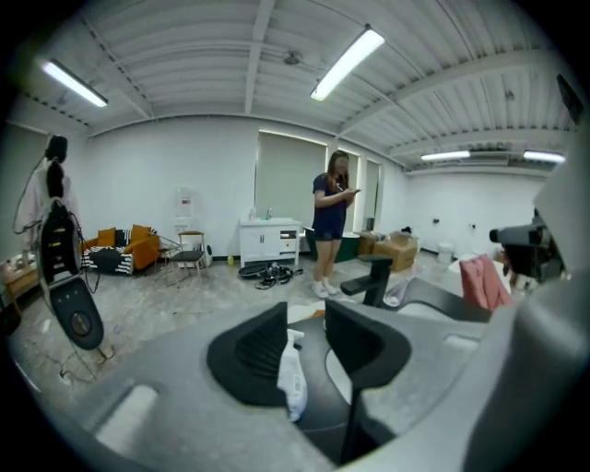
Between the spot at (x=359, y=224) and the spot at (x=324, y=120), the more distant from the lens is the spot at (x=359, y=224).
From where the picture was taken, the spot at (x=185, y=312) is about 1.05 metres away.
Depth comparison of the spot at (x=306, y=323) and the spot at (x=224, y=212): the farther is the spot at (x=224, y=212).
